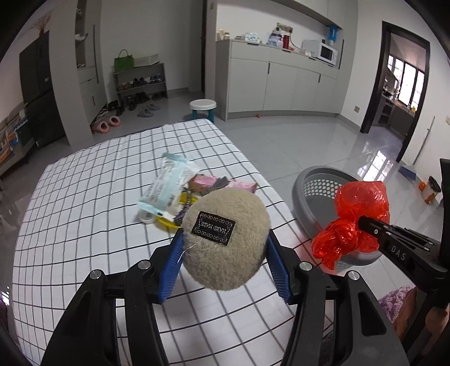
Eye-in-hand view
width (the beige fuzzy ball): 5 cm.
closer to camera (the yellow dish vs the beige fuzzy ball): The beige fuzzy ball.
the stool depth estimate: 145 cm.
